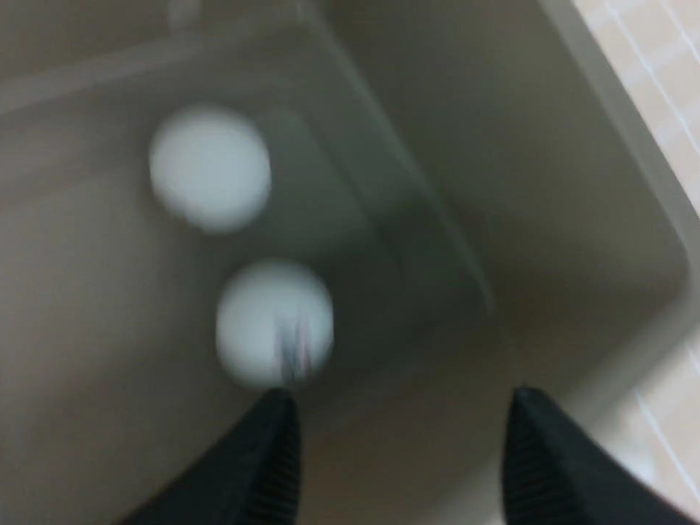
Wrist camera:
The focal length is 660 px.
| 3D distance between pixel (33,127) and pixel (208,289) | 7.9 cm |
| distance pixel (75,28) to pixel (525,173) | 17.7 cm |
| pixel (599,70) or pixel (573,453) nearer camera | pixel (573,453) |
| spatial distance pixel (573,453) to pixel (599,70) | 17.9 cm |
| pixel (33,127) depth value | 23.1 cm |
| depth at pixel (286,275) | 25.6 cm |
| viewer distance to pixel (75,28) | 24.3 cm |
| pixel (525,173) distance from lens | 26.8 cm |
